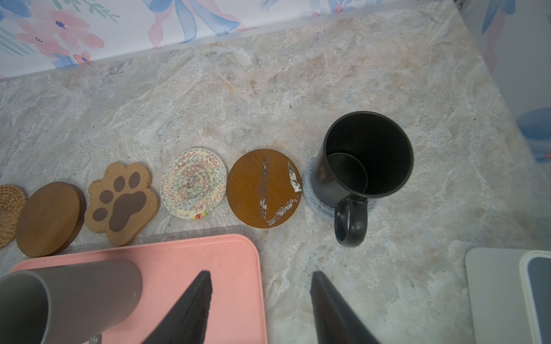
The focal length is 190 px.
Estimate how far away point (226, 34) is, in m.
0.401
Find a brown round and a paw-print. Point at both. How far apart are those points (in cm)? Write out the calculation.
Brown round: at (265, 183), depth ≈ 27.8 cm
Paw-print: at (123, 208), depth ≈ 29.9 cm
Offset in the image plane ≈ 22.1 cm
Depth offset = 29.9 − 27.8 = 2.1 cm
Straight-line distance = √(offset in the image plane² + depth offset²) = √(22.1² + 2.1²) = 22.2 cm
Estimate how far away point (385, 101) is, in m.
0.303
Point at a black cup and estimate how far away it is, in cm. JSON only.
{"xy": [362, 167], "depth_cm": 26.5}
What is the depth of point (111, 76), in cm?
38.7
